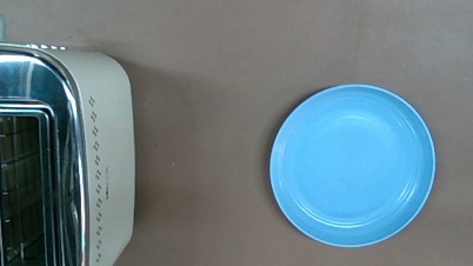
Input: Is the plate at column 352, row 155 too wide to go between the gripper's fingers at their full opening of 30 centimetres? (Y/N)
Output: N
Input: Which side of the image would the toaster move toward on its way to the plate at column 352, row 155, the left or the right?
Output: right
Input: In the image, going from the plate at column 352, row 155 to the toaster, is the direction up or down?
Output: up
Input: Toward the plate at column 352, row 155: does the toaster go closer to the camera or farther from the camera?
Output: farther
